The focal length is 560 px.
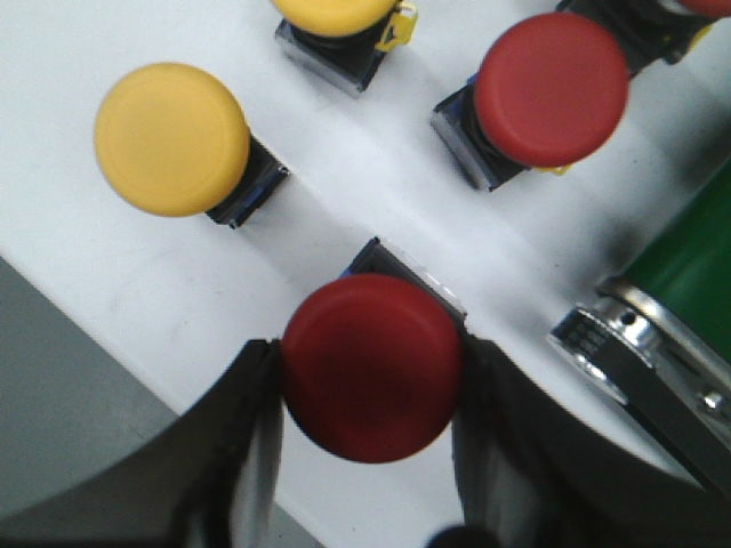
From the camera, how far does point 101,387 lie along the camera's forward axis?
97.2 cm

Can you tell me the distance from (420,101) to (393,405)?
0.136 metres

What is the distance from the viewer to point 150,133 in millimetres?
140

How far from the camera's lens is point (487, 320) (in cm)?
22.1

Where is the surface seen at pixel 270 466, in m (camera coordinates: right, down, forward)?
(-0.018, 0.041, 0.105)

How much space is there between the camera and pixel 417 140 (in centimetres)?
21.7

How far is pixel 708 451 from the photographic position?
6.43 inches

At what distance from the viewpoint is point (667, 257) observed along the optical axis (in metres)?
0.153

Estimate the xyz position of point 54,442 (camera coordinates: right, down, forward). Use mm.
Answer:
(-540, 335, 977)

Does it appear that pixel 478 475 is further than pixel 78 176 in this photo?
No

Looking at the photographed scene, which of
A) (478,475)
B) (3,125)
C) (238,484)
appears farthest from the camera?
(3,125)

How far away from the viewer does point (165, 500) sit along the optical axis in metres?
0.062

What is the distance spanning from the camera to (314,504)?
22.2 centimetres

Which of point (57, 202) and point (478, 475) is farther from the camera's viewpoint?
point (57, 202)

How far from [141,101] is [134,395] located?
0.947m

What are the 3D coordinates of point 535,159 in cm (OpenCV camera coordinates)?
(4.3, -2.3, 14.4)

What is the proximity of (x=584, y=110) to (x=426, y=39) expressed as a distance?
0.091 m

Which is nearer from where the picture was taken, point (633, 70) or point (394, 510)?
point (633, 70)

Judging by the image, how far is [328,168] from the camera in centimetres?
21.7

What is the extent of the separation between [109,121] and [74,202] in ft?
0.296

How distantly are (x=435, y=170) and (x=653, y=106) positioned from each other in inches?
3.44

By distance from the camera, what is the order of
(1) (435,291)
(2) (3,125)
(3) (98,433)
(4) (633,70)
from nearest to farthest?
1. (1) (435,291)
2. (4) (633,70)
3. (2) (3,125)
4. (3) (98,433)

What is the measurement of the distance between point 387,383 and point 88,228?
154 millimetres
